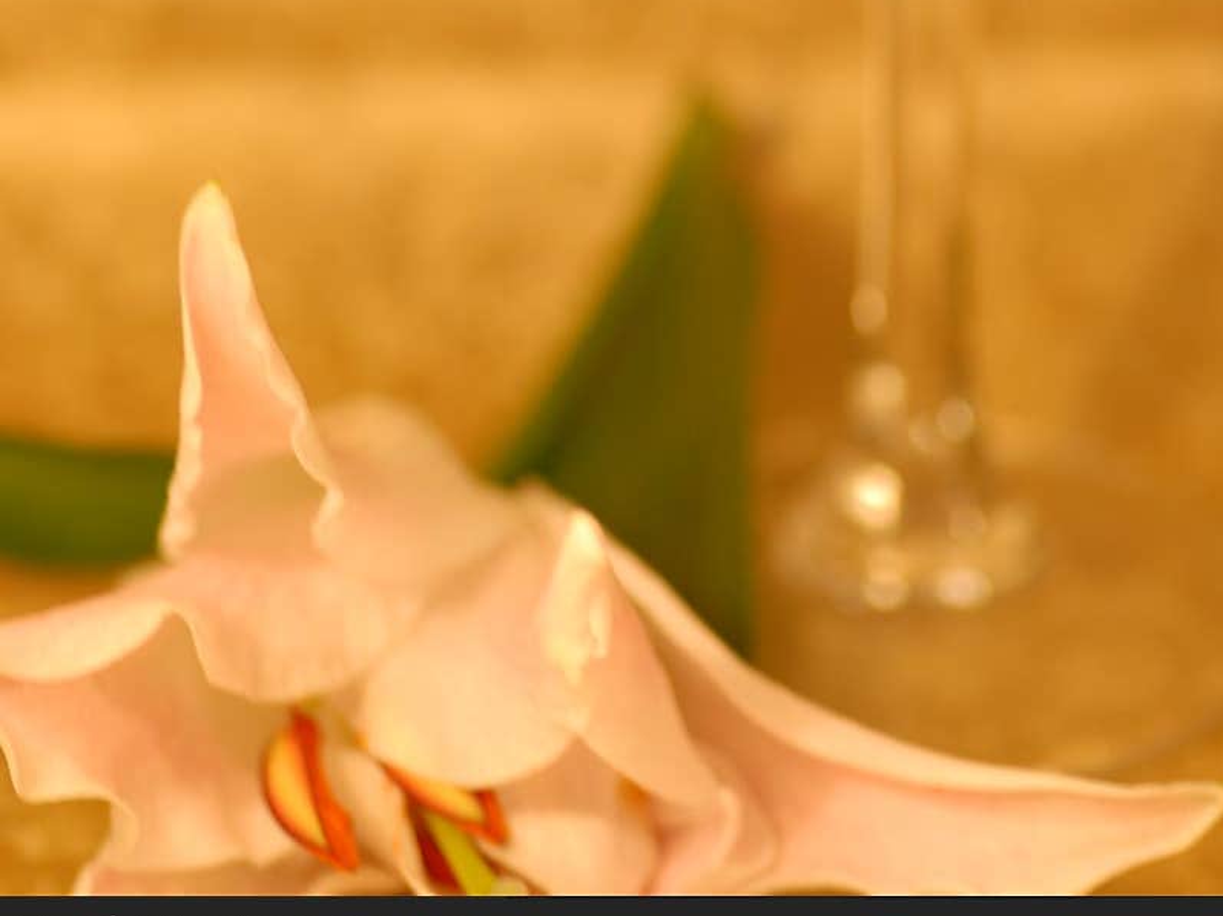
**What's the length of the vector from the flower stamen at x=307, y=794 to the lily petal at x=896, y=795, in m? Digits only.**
0.056

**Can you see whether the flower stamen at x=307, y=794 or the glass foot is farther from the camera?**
glass foot

